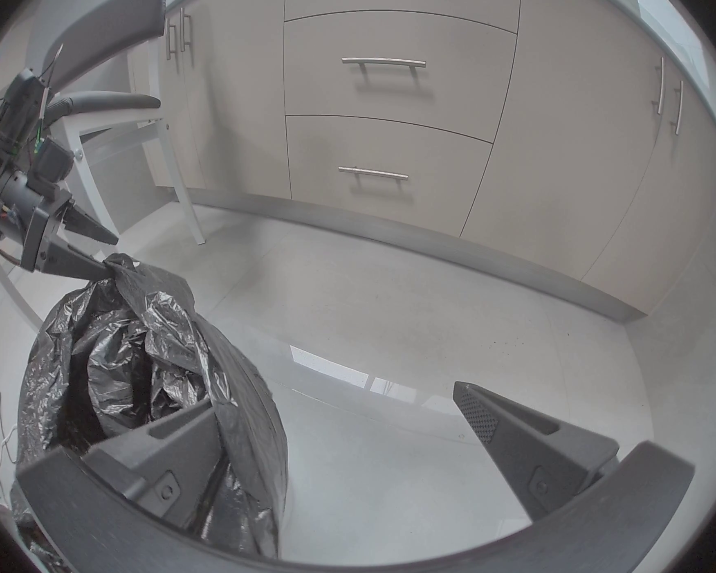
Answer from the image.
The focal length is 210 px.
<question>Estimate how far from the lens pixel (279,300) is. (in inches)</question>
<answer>About 17.5 inches from the camera.</answer>
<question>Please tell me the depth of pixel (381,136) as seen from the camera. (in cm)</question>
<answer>Estimated at 37.6 centimetres.</answer>
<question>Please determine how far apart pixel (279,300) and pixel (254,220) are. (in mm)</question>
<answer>I'd say 402 millimetres.</answer>
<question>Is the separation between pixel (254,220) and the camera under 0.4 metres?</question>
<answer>nope</answer>
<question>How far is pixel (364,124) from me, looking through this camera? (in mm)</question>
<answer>369 millimetres from the camera.</answer>
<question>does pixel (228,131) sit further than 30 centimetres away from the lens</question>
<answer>yep</answer>
